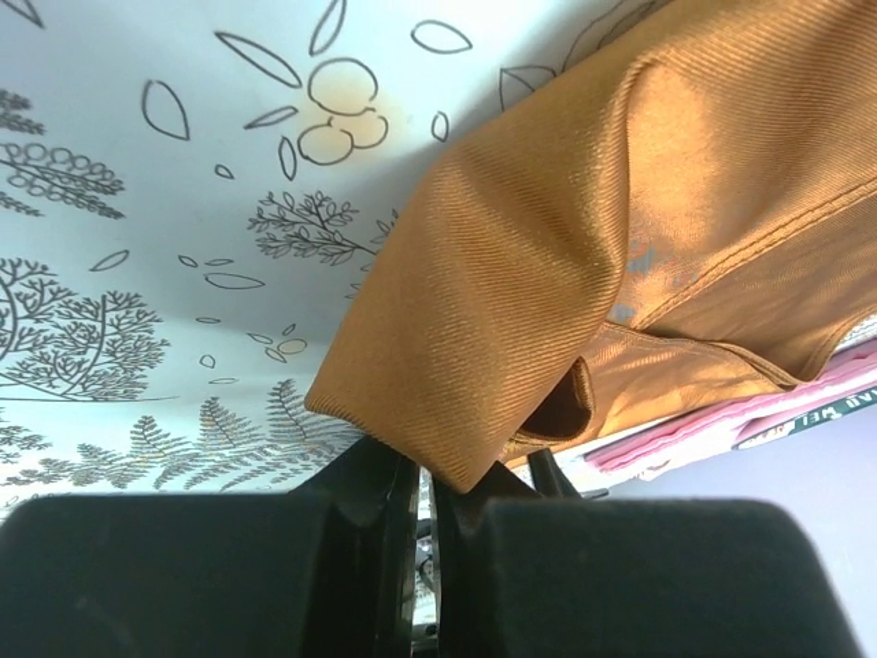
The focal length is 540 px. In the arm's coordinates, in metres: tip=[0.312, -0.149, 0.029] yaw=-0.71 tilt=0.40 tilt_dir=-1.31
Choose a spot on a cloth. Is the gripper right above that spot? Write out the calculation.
Cloth: at (644, 247)
Going straight down, the gripper lands at: (408, 359)
Error right in the image ~ 0.061 m
Error up in the image ~ 0.033 m
Image right, in the arm's axes = (cos(yaw), sin(yaw)) = (cos(-0.71), sin(-0.71)) = (0.758, -0.652)
Image up, in the arm's axes = (-sin(yaw), cos(yaw)) = (0.652, 0.758)
Move = error right * image right + error up * image up = 0.061 * (0.758, -0.652) + 0.033 * (0.652, 0.758) = (0.068, -0.015) m
Target = tip + move = (0.312, -0.149) + (0.068, -0.015) = (0.380, -0.164) m
Distance to move = sqrt(0.068**2 + (-0.015)**2) = 0.070 m
Lined up (within 0.02 m)? 0.070 >= 0.02, so no
